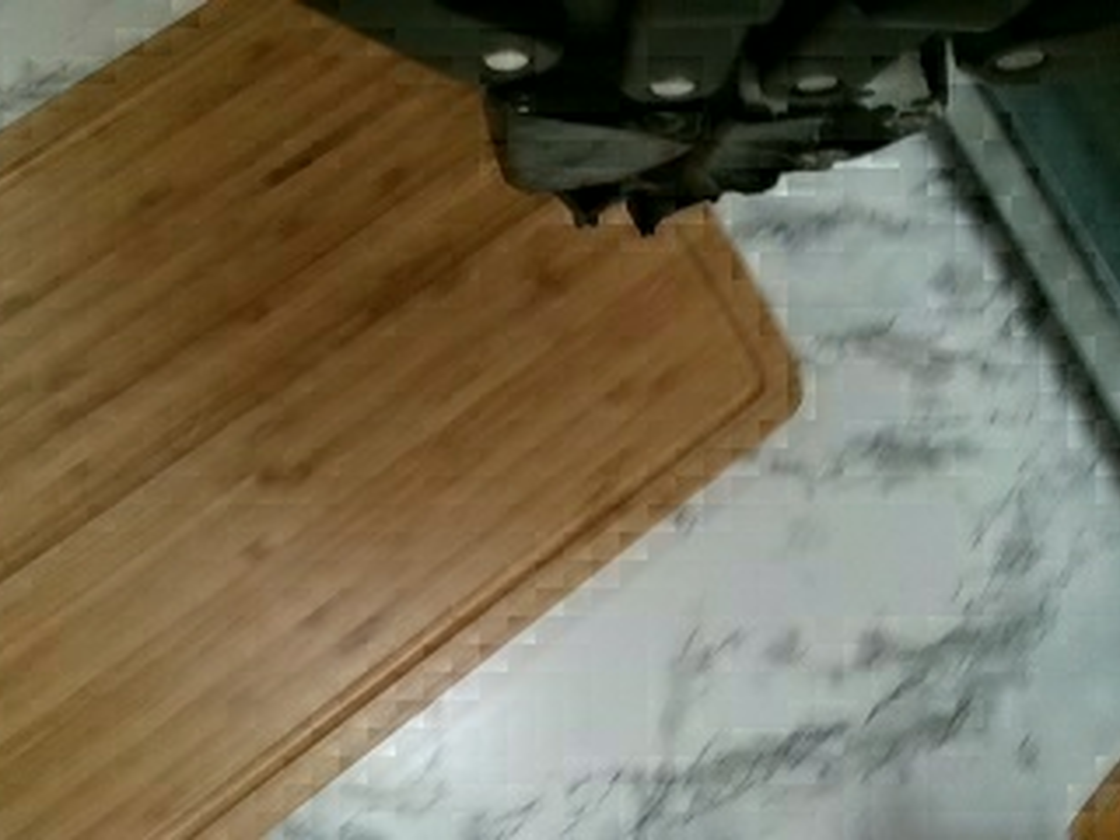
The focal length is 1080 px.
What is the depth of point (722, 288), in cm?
46.3
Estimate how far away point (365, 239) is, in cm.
45.8
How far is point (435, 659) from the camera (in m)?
0.43
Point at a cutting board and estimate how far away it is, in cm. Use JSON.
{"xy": [190, 509], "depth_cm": 43.1}
